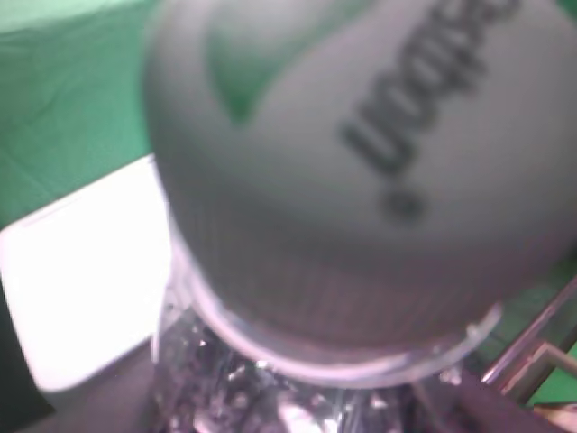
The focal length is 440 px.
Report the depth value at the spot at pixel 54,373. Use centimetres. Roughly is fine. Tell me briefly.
From the viewpoint of this photo, the spot at pixel 54,373 is 22 cm away.
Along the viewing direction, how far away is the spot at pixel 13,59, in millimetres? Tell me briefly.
The spot at pixel 13,59 sits 366 mm from the camera.
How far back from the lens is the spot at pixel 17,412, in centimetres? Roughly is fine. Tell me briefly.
From the lens, the spot at pixel 17,412 is about 44 cm away.
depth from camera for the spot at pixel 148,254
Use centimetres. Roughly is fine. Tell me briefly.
The range from the camera to the spot at pixel 148,254 is 31 cm.
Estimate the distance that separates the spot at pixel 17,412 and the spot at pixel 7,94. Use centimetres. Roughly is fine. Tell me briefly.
Going straight from the spot at pixel 17,412 to the spot at pixel 7,94 covers 30 cm.
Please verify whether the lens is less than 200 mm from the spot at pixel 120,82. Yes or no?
No.
